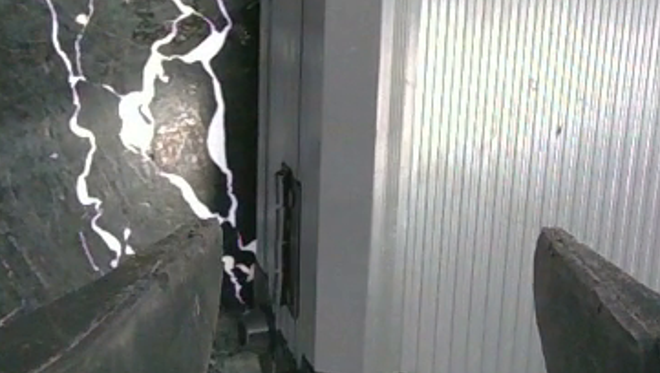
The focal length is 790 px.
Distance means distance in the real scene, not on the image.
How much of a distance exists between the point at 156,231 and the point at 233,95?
0.182 feet

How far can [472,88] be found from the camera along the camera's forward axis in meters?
0.200

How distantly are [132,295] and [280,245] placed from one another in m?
0.140

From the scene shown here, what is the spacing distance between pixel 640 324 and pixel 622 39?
0.451 ft

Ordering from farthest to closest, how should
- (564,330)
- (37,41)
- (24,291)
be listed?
1. (24,291)
2. (37,41)
3. (564,330)

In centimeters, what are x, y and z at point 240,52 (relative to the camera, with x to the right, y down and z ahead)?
(-3.1, -4.7, 27.8)

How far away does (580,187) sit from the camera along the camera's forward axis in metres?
0.218

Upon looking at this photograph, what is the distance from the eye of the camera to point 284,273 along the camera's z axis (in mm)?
244

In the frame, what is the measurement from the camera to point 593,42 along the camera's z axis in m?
0.206

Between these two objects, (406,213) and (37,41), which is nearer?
(406,213)

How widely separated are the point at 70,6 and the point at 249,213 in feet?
0.311

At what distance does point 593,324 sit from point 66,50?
20.6 cm

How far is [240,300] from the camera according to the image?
30.5 cm

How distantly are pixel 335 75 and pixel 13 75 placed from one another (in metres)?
0.121

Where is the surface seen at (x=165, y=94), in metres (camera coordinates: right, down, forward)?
(-0.056, -0.032, 0.274)

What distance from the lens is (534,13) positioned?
0.199 metres

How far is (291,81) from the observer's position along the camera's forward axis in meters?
0.233

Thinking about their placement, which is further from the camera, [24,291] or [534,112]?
[24,291]

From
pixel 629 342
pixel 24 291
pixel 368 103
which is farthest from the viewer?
pixel 24 291

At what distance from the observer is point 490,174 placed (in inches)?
8.21

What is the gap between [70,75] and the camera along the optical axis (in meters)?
0.263

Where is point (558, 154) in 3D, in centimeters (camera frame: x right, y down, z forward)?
(6.3, -0.9, 21.3)
